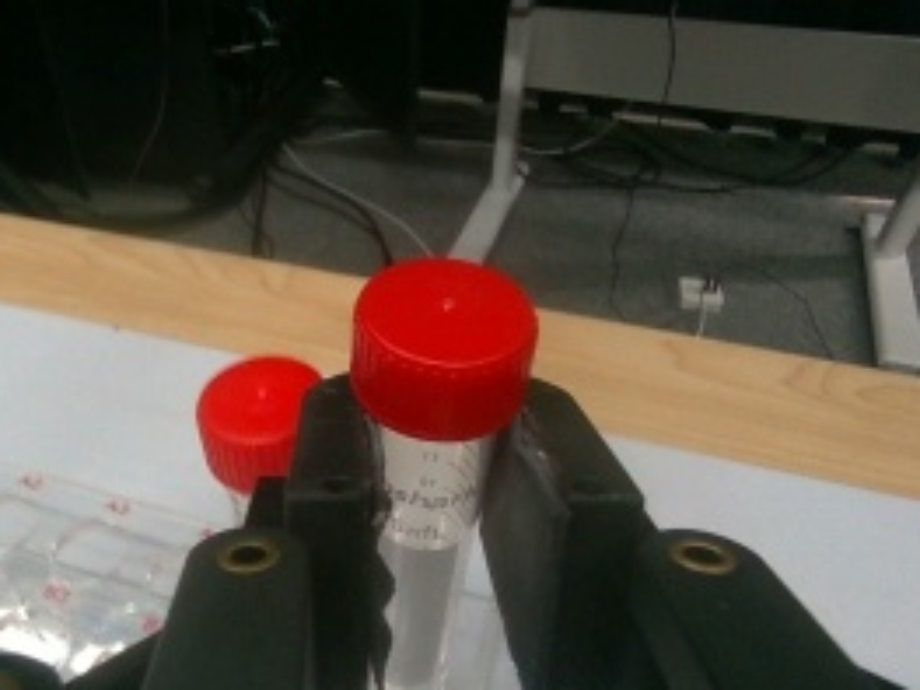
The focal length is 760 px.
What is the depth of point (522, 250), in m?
1.509
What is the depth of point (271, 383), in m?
0.118
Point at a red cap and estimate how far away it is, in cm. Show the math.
Location: (446, 316)
Edge pixels: (437, 440), (450, 262)
Span in the image = sqrt((450 - 437)^2 + (440 - 262)^2) = 178 px
True span: about 1.8 cm
Depth = focal length * true span / span in the image = 760 * 1.8 / 178 = 7.7 cm
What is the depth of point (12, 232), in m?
0.442
